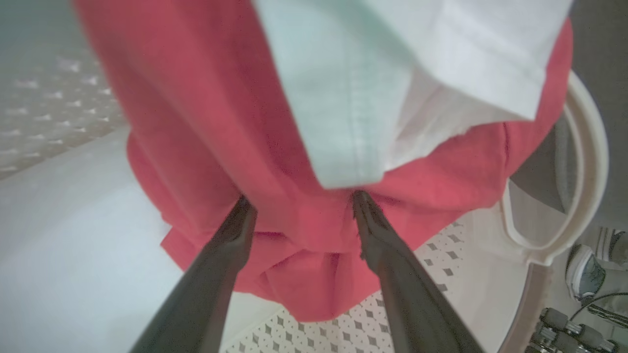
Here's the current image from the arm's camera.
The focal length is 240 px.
Prompt: Give me the depth of the spot at pixel (x=303, y=288). Tell me briefly.
Response: Roughly 13.9 cm.

Prompt: What's the depth of the spot at pixel (x=112, y=206) in this frame? Tell me briefly.
Response: Depth: 13.4 cm.

Prompt: Estimate depth: the spot at pixel (x=534, y=267). Answer in a sentence.
Response: I'd say 13.7 cm.

